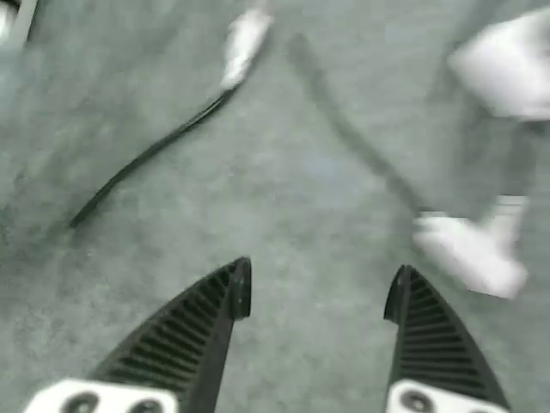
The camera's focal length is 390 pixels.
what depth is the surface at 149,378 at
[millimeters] I'd say 80 millimeters.
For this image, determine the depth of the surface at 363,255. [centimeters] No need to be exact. Roughly 24 centimeters from the viewpoint.
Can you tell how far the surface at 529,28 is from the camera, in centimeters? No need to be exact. Maybe 25 centimeters.
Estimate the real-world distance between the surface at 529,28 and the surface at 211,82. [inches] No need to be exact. Around 8 inches, point to point.
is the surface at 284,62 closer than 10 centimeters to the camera No
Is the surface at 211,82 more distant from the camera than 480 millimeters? No
